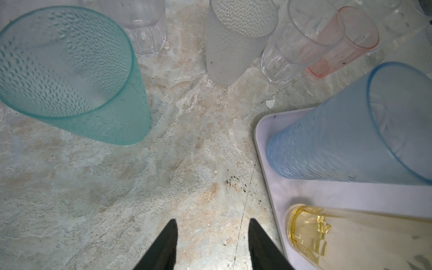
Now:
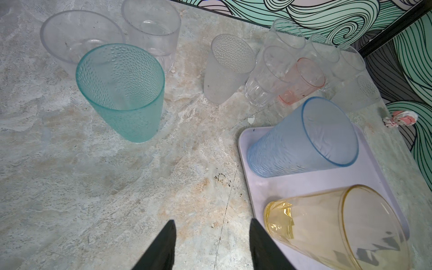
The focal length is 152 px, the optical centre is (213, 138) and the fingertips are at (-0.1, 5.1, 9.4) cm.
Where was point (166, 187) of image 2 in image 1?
[166, 198]
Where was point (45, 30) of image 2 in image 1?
out of view
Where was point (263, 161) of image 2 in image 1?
[290, 162]
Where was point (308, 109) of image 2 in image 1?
[376, 83]
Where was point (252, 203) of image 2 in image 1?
[274, 211]
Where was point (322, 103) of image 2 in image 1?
[399, 71]
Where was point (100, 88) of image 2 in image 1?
[54, 81]
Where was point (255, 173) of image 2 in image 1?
[278, 174]
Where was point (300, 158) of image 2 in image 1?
[354, 165]
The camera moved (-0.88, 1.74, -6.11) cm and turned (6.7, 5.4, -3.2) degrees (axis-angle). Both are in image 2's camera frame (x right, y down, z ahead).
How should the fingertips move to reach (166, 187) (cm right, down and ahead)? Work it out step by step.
Match in image 1: (166, 198)
Lens distortion: small
Without the rotation = (166, 198) rotated by (-6.7, -5.4, 3.2) degrees = (142, 219)
Disparity in y = 219 − 187 = 32 px
Pixels from centre = 219 − 138 = 81 px
Depth = (focal length × move down − pixels from centre × move ahead) ÷ disparity = (152 × 1.74 − 81 × (-6.11)) ÷ 32 = (264.48 − (-494.91)) ÷ 32 = 759.39 ÷ 32 = 23.7 cm
Right of the camera ≈ -7.2 cm
Down from the camera ≈ 7.1 cm
From the fingertips = (right, down, depth) − fingertips = (-7.2, 7.1, 23.7) − (-0.1, 5.1, 9.4) = (-7.1, 2.0, 14.3) cm
Is that point where the fingertips would close? no
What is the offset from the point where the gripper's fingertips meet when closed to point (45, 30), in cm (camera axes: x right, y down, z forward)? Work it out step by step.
Match in image 1: out of view, so can't triangulate
Estimated depth ≈ 17.3 cm
Right of the camera ≈ -19.1 cm
Down from the camera ≈ -11.5 cm
From the fingertips = (right, down, depth) − fingertips = (-19.1, -11.5, 17.3) − (-0.1, 5.1, 9.4) = (-19.0, -16.6, 7.9) cm
Is that point where the fingertips would close? no
